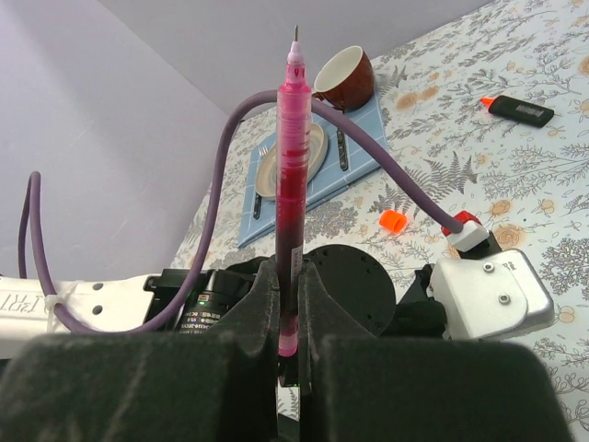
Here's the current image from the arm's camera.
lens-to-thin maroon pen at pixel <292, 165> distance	4.1 in
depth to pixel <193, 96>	41.4 in
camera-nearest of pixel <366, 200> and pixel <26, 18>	pixel <366, 200>
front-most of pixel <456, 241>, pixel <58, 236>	pixel <456, 241>
